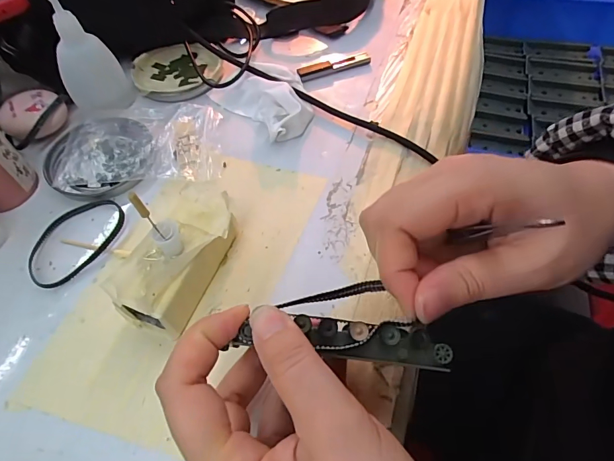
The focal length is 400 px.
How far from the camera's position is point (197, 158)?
0.996 ft

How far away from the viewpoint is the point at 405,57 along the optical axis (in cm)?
36.4

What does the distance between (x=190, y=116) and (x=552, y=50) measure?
59.5cm

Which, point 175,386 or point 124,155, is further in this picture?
point 124,155

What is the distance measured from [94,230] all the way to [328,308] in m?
0.17

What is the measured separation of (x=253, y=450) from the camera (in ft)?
0.47

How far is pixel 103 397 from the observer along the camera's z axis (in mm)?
213

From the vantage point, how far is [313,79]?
0.36 meters

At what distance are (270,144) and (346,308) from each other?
0.474 ft

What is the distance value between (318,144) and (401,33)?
0.572ft

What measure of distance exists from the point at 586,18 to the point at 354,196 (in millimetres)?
599

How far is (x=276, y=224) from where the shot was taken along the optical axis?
0.27 m

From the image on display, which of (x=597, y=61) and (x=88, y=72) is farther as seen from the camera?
(x=597, y=61)

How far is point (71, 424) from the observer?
0.679 ft

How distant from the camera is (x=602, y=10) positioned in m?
0.61

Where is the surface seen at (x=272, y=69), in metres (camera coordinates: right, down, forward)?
(-0.030, -0.139, 0.347)

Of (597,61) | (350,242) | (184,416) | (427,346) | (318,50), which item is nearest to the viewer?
(184,416)

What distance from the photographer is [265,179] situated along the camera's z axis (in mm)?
296

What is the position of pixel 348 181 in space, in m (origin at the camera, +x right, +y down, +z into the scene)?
(0.030, -0.036, 0.291)

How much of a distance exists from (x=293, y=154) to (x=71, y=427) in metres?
0.22

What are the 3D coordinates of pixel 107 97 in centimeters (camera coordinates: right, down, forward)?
(-16.3, -10.8, 32.7)

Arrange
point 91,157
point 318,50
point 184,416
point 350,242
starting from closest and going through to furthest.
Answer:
point 184,416 < point 350,242 < point 91,157 < point 318,50

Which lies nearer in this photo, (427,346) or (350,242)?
(427,346)
